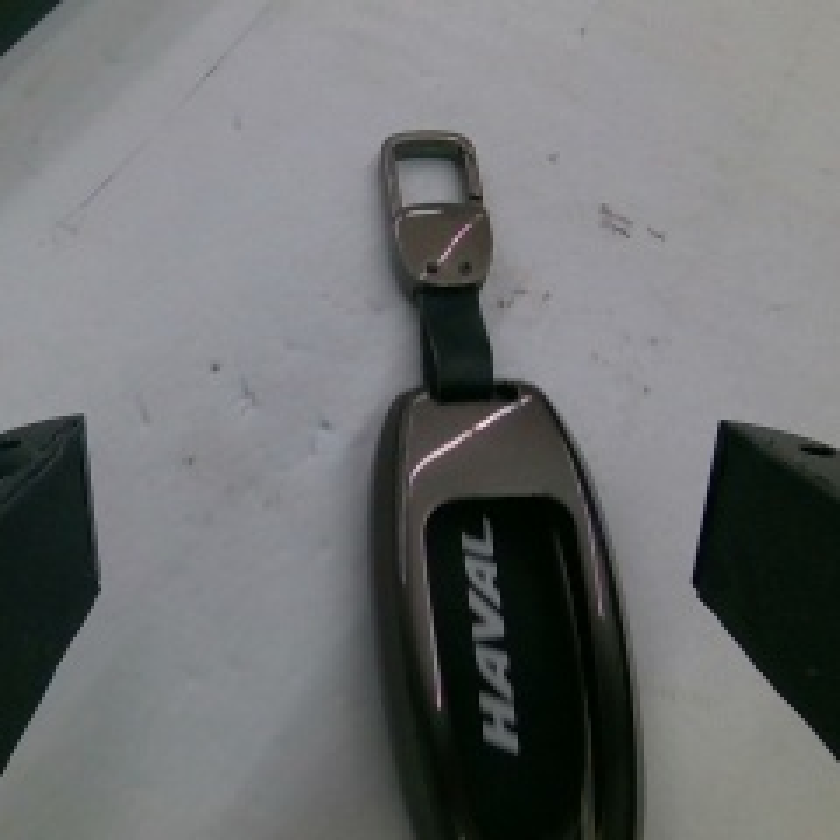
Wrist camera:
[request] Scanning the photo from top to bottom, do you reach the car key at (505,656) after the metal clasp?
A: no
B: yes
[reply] B
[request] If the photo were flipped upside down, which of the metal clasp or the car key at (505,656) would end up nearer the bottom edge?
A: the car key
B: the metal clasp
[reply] B
